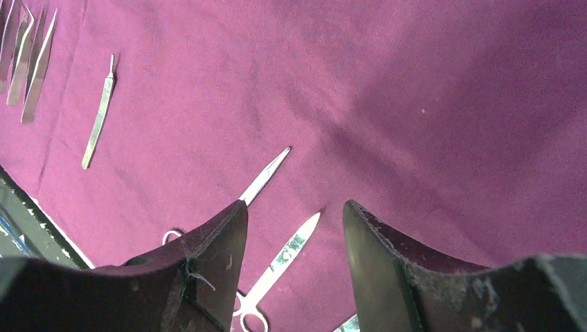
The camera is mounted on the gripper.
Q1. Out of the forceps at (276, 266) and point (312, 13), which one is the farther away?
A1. The forceps at (276, 266)

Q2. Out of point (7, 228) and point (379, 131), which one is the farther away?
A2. Point (7, 228)

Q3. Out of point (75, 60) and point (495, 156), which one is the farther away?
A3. Point (75, 60)

